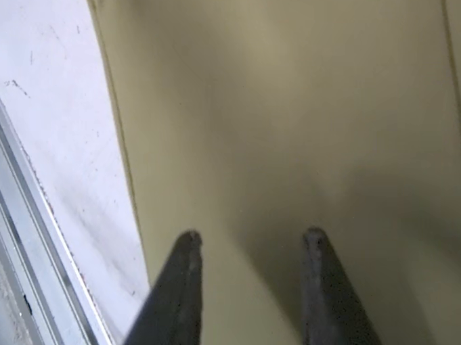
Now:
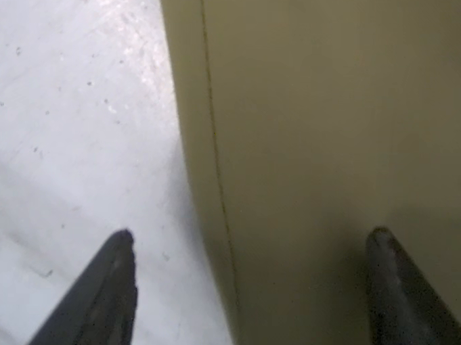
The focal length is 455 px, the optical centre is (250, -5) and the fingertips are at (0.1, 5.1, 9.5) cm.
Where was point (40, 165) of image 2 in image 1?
[117, 212]
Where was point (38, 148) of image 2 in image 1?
[115, 200]
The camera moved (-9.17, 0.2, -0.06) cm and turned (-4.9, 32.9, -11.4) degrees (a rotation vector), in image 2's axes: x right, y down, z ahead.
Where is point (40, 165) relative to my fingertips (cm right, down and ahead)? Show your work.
Match in image 1: (117, 212)
Lens distortion: small
Without the rotation = (117, 212) rotated by (4.9, -32.9, 11.4) degrees = (-325, 182)
Shift in x = -325 - 40 = -365 px
Pixels from centre = -325 - 250 = -575 px
Depth = (focal length * move right - pixels from centre * move ahead) / shift = (455 * (-9.17) - (-575) * (-0.06)) / (-365) = (-4172.35 - 34.5) / (-365) = -4206.85 / (-365) = 11.5 cm
Right of the camera ≈ -5.3 cm
Down from the camera ≈ 4.0 cm
Offset = (right, down, depth) - fingertips = (-5.3, 4.0, 11.5) - (0.1, 5.1, 9.5) = (-5.4, -1.1, 2.0) cm
Between the fingers? no
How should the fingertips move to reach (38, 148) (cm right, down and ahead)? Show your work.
Match in image 1: (115, 200)
Lens distortion: small
Without the rotation = (115, 200) rotated by (4.9, -32.9, 11.4) degrees = (-327, 165)
Shift in x = -327 - 38 = -365 px
Pixels from centre = -327 - 250 = -577 px
Depth = (focal length * move right - pixels from centre * move ahead) / shift = (455 * (-9.17) - (-577) * (-0.06)) / (-365) = (-4172.35 - 34.62) / (-365) = -4206.97 / (-365) = 11.5 cm
Right of the camera ≈ -5.4 cm
Down from the camera ≈ 3.6 cm
Offset = (right, down, depth) - fingertips = (-5.4, 3.6, 11.5) - (0.1, 5.1, 9.5) = (-5.5, -1.5, 2.0) cm
Between the fingers? no
